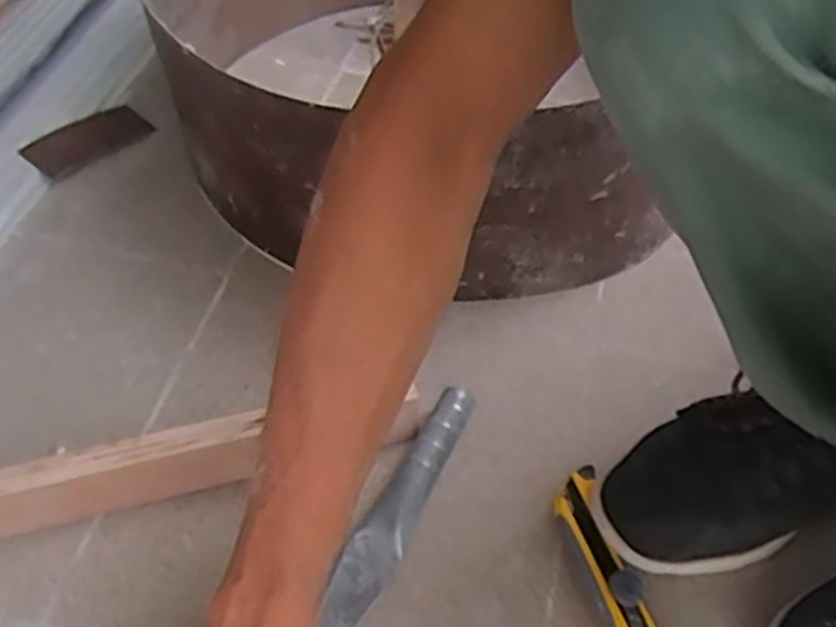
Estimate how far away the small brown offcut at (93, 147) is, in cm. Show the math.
Edge pixels: (34, 168), (139, 114)
Actual size ≈ 11.4 cm
Size in pixels = √((139 - 34)² + (168 - 114)²) = 118 px
Focal length ≈ 800 px
Depth = focal length · actual size / size in pixels = 800 · 11.4 / 118 = 77.3 cm
